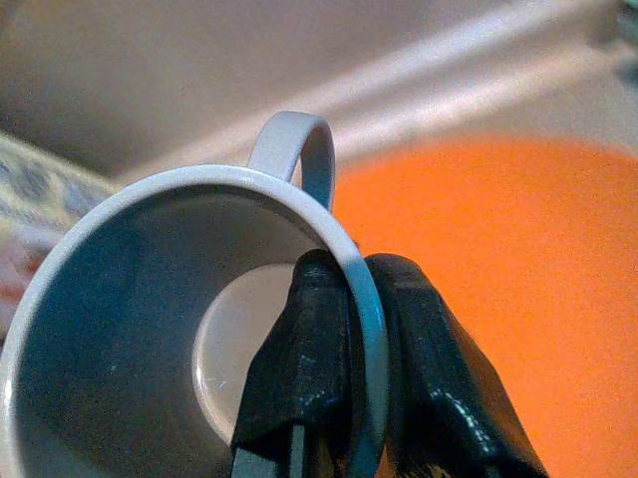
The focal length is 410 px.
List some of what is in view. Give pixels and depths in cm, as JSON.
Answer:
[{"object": "white mug", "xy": [151, 329], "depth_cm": 11.9}]

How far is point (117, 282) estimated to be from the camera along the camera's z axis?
102mm

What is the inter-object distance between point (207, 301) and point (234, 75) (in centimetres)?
22.2

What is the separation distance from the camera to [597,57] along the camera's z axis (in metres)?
0.20

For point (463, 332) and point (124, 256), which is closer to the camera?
point (463, 332)

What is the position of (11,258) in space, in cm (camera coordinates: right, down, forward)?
(-19.2, 1.2, 24.9)

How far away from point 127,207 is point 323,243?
4.4cm

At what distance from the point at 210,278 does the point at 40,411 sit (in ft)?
0.18

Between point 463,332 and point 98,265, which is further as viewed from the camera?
point 98,265

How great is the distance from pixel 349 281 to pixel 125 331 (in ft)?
0.23

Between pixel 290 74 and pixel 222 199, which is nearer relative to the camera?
pixel 222 199

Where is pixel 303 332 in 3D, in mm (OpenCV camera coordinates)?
(-3, 15, 64)

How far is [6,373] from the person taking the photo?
0.08 metres

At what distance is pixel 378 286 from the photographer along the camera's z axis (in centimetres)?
7.8

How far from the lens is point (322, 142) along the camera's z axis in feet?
0.40

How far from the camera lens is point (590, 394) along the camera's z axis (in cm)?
14.8

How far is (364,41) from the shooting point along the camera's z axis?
25.1 cm

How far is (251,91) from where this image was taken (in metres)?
0.31
